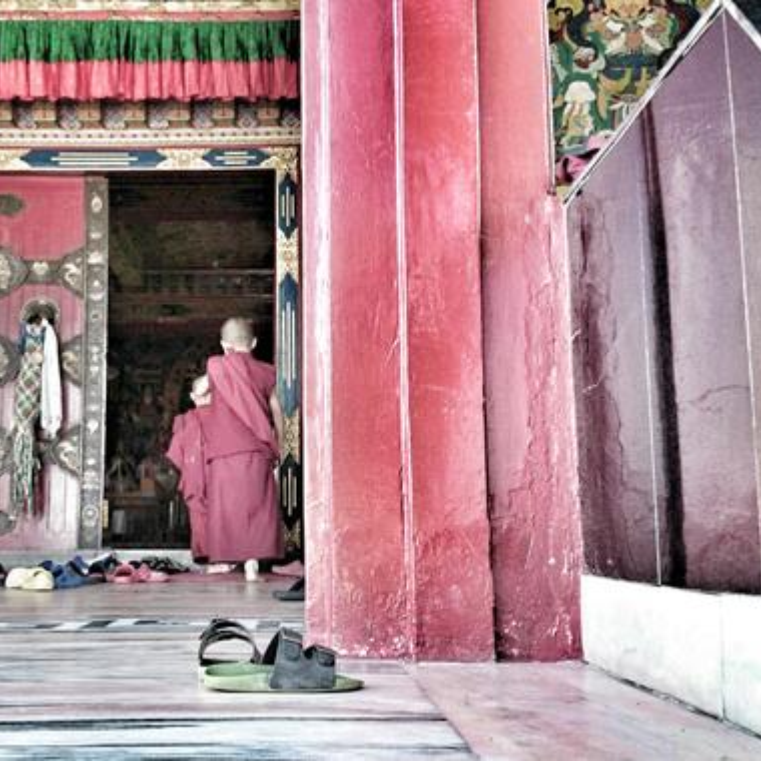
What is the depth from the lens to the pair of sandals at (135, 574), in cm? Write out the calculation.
Edges: (108, 577), (169, 575)
True span parallel to the image plane ≈ 26.6 cm
Span in pixels = sqrt((169 - 108)^2 + (577 - 575)^2) = 61 px
Focal length ≈ 1040 px
Distance from the camera = focal length * true span / span in pixels = 1040 * 26.6 / 61 = 453.5 cm
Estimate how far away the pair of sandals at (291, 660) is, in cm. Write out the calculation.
Edges: (201, 682), (364, 682)
True span parallel to the image plane ≈ 19.3 cm
Span in pixels = 364 - 201 = 163 px
Distance from the camera = focal length * true span / span in pixels = 1040 * 19.3 / 163 = 123.1 cm
